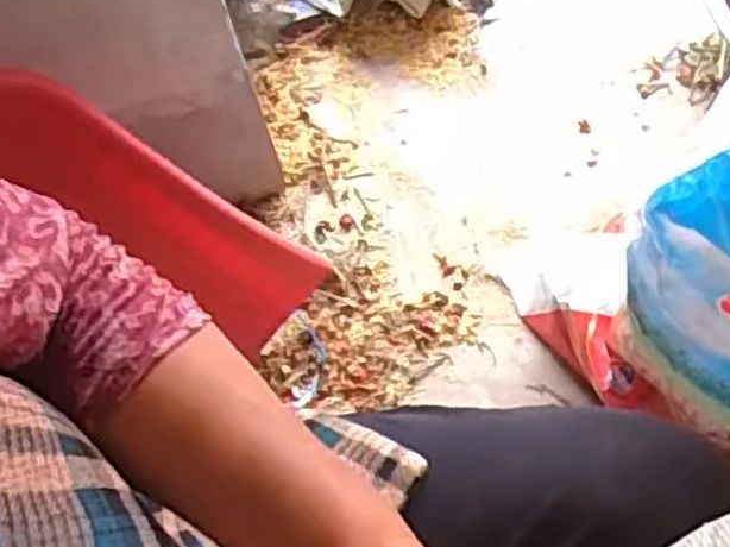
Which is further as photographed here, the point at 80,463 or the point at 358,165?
the point at 358,165

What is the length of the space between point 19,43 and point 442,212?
52.8 centimetres

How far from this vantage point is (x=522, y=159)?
1.122 metres

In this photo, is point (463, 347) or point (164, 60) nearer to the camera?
point (164, 60)

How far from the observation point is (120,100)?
87.3cm

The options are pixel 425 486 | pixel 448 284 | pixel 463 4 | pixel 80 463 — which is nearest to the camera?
pixel 80 463

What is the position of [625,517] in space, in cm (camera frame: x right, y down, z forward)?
(15.3, 14.3, 49.9)

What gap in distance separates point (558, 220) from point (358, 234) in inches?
10.11

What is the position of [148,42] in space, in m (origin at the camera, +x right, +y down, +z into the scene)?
(-0.203, -0.219, 0.815)

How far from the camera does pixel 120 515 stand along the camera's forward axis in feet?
1.104

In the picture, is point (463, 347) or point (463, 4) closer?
point (463, 347)

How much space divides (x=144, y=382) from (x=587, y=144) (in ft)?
2.925

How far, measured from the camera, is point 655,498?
0.493 metres

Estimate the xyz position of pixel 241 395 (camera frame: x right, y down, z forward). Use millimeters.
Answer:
(-50, 50, 368)

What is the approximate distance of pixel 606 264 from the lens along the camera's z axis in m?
0.957

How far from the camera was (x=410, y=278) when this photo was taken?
41.79 inches

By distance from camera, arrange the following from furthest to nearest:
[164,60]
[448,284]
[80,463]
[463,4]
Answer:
[463,4] → [448,284] → [164,60] → [80,463]

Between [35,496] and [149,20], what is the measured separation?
0.586 metres

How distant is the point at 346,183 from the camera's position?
1.124m

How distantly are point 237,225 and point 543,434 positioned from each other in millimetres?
480

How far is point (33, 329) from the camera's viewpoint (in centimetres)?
33.6

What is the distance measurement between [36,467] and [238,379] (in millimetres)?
91

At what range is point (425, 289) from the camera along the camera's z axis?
1.056 m
